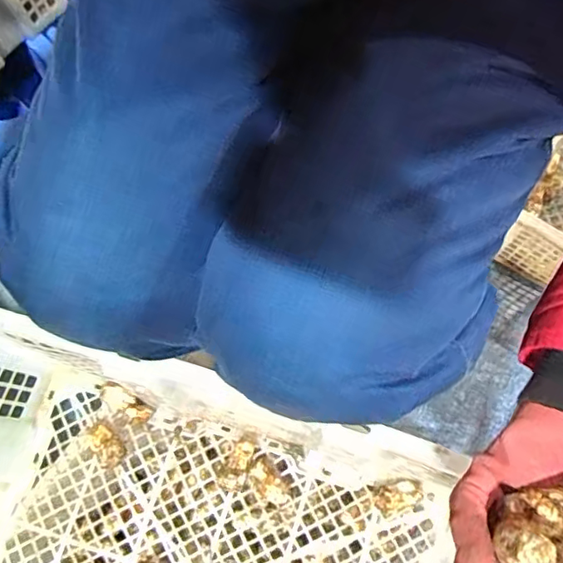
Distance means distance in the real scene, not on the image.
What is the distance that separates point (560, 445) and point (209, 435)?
1.104ft

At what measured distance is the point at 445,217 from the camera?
0.255 meters

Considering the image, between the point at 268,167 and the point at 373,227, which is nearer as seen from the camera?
the point at 373,227

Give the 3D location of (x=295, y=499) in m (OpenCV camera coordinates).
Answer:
(0.013, 0.204, 0.505)

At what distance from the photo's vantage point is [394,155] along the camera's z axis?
0.254 metres

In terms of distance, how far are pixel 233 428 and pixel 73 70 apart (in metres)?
0.342

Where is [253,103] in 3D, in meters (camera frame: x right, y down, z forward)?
(-0.016, -0.104, 0.327)

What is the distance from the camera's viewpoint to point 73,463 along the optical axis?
20.49 inches

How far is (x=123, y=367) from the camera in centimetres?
40.5

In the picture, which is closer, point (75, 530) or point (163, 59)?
point (163, 59)

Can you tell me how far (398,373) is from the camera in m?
0.261

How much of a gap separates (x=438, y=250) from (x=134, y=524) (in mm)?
402

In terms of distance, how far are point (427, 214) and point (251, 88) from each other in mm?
138

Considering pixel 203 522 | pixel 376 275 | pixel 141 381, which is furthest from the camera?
pixel 203 522

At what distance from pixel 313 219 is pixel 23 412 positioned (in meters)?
0.407

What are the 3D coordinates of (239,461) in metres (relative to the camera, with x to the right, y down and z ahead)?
(-0.039, 0.165, 0.497)

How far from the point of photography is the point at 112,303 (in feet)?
0.954

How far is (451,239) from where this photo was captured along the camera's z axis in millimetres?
259

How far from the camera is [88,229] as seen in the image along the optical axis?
0.939ft

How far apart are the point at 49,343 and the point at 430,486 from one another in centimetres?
35.3

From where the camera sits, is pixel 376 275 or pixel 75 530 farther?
pixel 75 530

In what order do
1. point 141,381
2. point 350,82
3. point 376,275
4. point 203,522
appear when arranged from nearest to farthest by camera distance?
point 376,275 < point 350,82 < point 141,381 < point 203,522

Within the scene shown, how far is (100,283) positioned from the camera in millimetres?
287
